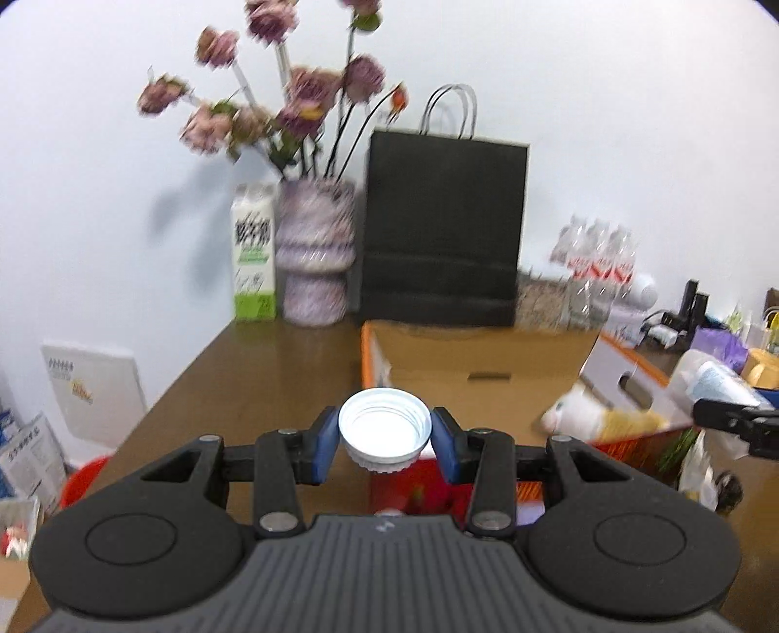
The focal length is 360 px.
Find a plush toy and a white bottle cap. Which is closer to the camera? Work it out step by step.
Plush toy: at (577, 416), depth ≈ 30.4 cm
White bottle cap: at (385, 425), depth ≈ 14.3 cm
Comparison: 14.3 < 30.4
Closer to the camera: white bottle cap
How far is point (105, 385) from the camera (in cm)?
76.9
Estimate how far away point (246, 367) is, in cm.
45.1
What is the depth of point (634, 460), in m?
0.240
